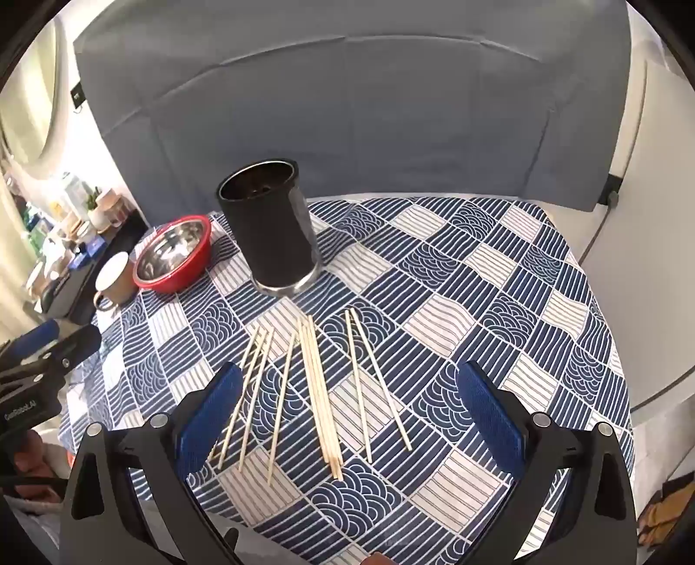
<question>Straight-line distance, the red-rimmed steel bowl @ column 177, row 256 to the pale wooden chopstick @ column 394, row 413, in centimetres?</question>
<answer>47.2 centimetres</answer>
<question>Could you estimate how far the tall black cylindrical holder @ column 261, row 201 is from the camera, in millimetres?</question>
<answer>270 millimetres</answer>
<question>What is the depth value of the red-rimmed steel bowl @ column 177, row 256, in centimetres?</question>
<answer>44.9 centimetres</answer>
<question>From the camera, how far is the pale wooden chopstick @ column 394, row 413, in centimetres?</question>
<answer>26.4 centimetres</answer>
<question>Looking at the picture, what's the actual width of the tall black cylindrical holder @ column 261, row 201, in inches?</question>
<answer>3.9 inches</answer>
